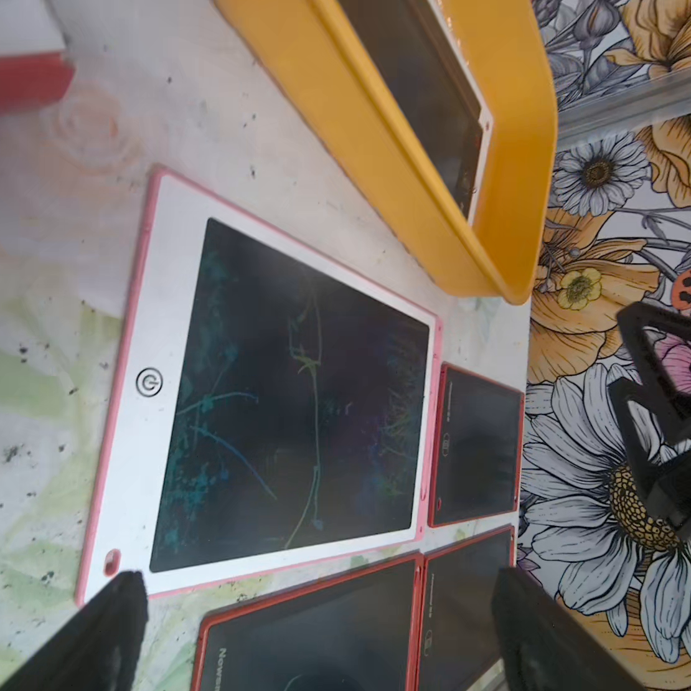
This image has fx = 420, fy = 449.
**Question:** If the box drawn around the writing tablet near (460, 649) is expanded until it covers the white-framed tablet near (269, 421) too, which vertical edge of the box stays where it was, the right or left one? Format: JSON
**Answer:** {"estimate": "right"}

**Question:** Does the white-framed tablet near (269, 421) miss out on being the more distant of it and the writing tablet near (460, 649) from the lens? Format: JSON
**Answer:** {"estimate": "yes"}

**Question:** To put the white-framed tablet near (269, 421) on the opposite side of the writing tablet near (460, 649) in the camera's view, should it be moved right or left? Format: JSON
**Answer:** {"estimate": "right"}

